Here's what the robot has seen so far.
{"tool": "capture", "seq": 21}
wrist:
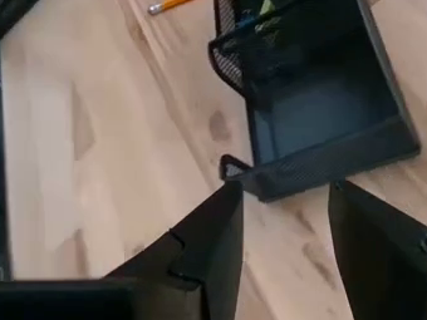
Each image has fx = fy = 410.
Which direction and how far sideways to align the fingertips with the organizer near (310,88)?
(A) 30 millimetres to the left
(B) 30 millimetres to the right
B
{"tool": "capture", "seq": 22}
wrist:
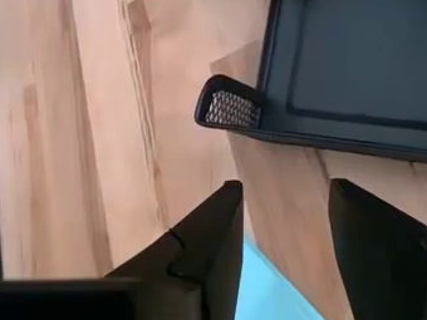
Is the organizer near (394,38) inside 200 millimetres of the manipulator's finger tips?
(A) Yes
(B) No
A
